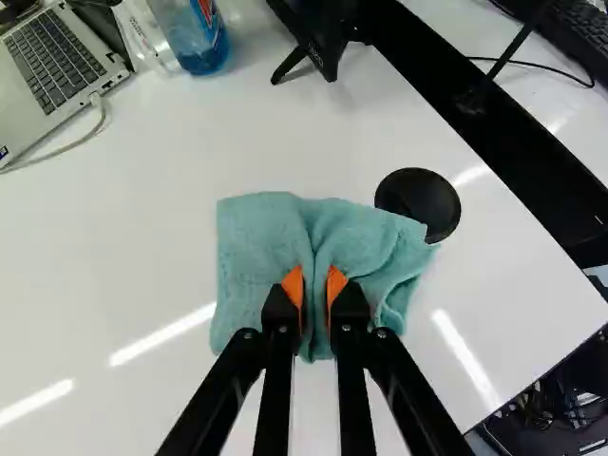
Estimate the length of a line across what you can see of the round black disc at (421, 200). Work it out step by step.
Real span ≈ 8.8 cm
Edge pixels: (386, 176), (457, 224)
Span in the image = sqrt((457 - 386)^2 + (224 - 176)^2) = 86 px
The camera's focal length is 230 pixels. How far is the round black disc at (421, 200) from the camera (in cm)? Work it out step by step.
Depth = focal length * real span / span in the image = 230 * 8.8 / 86 = 23.5 cm
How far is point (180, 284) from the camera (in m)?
0.224
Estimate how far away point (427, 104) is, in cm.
28.0
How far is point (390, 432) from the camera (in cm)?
17.8
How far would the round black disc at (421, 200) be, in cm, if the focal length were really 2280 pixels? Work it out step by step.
Depth = focal length * real span / span in the image = 2280 * 8.8 / 86 = 233.3 cm
